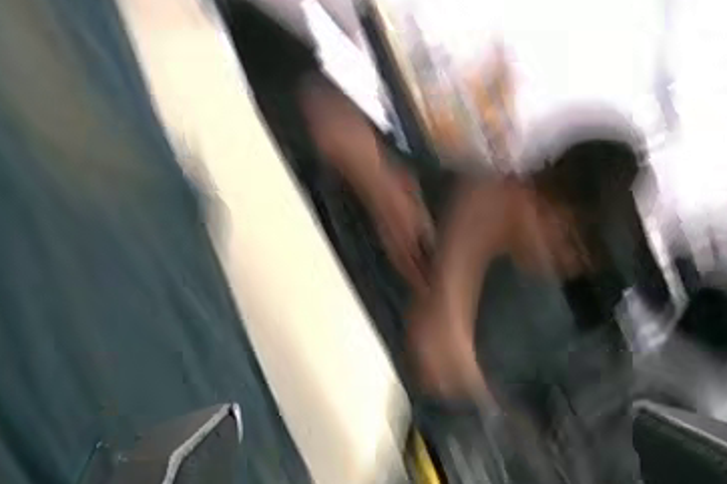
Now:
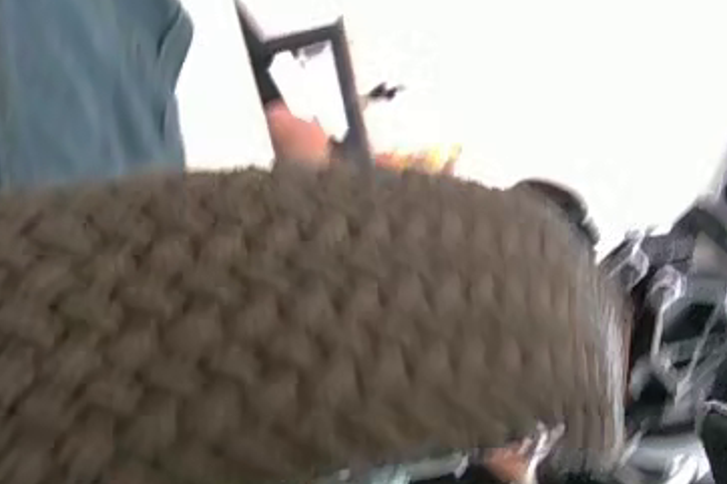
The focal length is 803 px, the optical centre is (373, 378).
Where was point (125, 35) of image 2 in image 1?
[170, 256]
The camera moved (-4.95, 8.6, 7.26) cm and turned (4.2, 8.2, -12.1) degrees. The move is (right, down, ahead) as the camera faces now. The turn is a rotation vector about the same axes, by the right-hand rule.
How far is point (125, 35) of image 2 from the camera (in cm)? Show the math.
Match in image 1: (170, 256)
Lens distortion: small
Without the rotation = (170, 256) rotated by (-4.2, -8.2, 12.1) degrees = (72, 258)
Disparity in y = 258 − 35 = 223 px
Pixels from centre = 258 − 378 = -120 px
Depth = (focal length × move down − pixels from centre × move ahead) ÷ disparity = (803 × 8.6 − (-120) × 7.26) ÷ 223 = (6905.8 − (-871.2)) ÷ 223 = 7777 ÷ 223 = 34.9 cm
